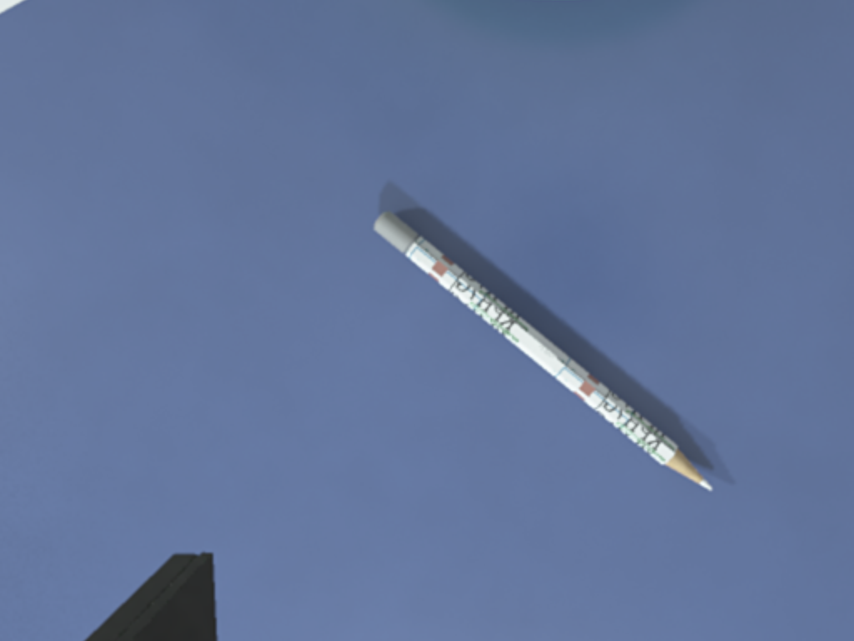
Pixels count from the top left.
Fingertips to the surface at (39, 341): how far, in centimetres? Answer: 25.6
find the forward offset of the pencil from the fingertips along the tool axis
Answer in centimetres. Answer: 17.0
left or right to line up w/ the surface at (117, 421)? Answer: left
How big is the sideways gap from the hand to the pencil, and which way, in centimetres? Answer: left 0.4
How far forward of the tool tip is the surface at (117, 421), along the tool axis, in centimetres? Answer: 18.2
How much do I need to move up or down, in my own frame, to center the gripper on the pencil, in centimetres? Answer: up 0.7
